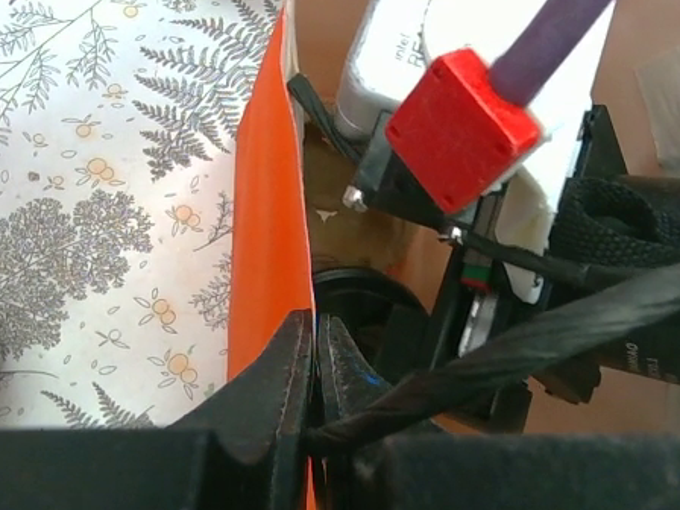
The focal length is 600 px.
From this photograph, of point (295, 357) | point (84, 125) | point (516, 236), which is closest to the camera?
point (295, 357)

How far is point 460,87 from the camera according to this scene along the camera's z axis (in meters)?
0.103

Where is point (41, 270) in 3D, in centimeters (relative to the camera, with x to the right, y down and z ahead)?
(-17.7, 0.9, 34.6)

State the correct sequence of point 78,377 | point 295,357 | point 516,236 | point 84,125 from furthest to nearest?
point 84,125
point 78,377
point 516,236
point 295,357

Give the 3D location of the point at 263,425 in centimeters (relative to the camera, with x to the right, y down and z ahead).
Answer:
(-1.0, 2.3, 7.8)

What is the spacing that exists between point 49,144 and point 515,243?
1.015ft

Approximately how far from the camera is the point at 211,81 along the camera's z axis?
1.300 ft

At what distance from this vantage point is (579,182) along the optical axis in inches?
6.23

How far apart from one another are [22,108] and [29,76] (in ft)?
0.070

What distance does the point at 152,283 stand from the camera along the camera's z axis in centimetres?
36.5

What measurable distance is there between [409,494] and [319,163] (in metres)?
0.368

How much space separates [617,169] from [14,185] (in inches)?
12.80

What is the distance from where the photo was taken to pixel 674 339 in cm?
15.3

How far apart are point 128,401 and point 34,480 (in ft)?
1.131

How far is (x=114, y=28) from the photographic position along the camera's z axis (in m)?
0.381

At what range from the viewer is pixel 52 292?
13.62 inches

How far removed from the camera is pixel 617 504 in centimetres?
3.2

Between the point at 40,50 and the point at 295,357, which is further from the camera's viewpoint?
the point at 40,50

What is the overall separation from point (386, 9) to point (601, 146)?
0.071 meters

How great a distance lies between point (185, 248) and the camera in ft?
1.229

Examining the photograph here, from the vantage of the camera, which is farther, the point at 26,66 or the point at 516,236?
the point at 26,66

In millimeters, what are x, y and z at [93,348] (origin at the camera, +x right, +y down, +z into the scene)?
(-147, 55, 348)

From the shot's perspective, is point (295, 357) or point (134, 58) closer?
point (295, 357)
